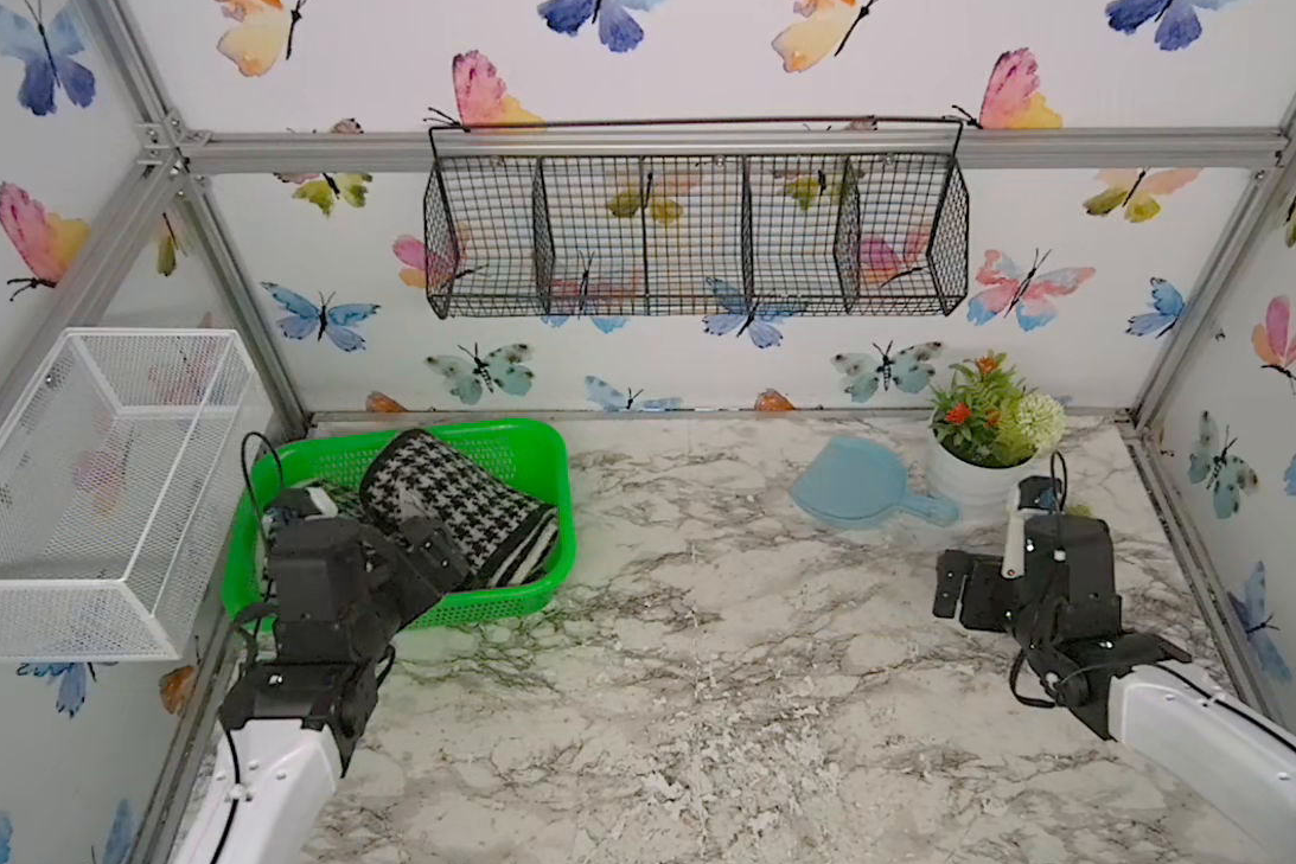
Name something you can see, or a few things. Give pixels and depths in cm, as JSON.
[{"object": "flower plant in white pot", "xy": [988, 432], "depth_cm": 100.8}, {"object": "white wire mesh basket", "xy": [100, 529], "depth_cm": 61.9}]
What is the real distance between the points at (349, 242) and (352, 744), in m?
0.68
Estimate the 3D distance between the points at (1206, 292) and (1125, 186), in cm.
18.7
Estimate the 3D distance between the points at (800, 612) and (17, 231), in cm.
84.5
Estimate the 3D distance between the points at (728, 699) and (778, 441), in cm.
39.3
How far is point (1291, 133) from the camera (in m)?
0.93
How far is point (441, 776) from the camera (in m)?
0.91
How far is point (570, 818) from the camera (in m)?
0.88
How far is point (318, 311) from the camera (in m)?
1.14
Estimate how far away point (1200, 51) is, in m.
0.89
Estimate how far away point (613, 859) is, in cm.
85.9
